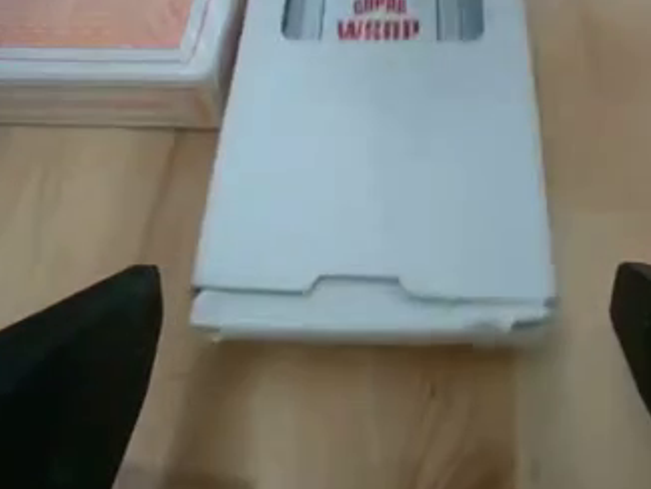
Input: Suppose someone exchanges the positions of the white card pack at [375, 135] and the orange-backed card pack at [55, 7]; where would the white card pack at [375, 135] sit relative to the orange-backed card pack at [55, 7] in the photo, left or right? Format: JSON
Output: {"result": "left"}
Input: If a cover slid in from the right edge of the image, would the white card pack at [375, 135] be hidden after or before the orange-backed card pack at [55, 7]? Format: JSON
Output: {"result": "before"}
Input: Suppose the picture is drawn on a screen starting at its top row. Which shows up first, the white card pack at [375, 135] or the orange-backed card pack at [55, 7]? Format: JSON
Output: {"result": "the orange-backed card pack"}
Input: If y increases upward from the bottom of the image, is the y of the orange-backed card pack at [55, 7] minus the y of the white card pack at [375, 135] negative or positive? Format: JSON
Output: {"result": "positive"}
